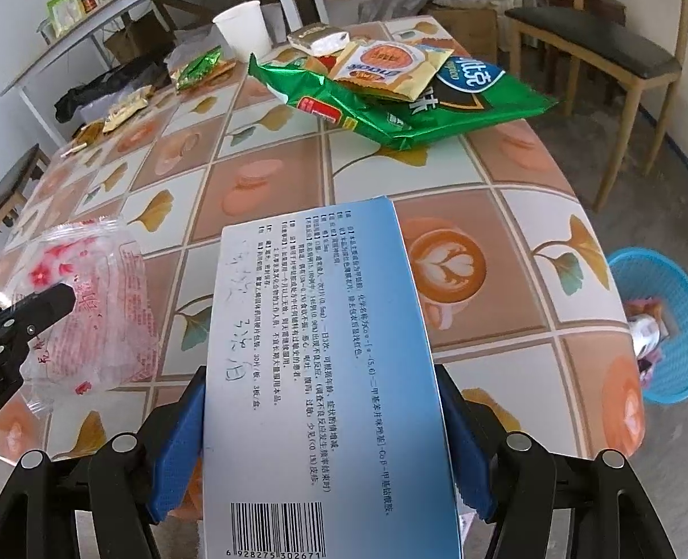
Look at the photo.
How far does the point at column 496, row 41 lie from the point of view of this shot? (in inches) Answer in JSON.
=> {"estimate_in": 42.3}
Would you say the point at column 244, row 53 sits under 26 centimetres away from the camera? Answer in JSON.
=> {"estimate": false}
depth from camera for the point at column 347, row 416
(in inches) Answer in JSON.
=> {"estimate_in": 3.6}
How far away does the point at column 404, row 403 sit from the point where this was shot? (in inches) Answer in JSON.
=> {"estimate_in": 3.6}
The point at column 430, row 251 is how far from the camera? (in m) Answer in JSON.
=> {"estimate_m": 0.172}
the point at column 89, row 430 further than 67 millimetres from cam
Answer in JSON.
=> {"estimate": true}
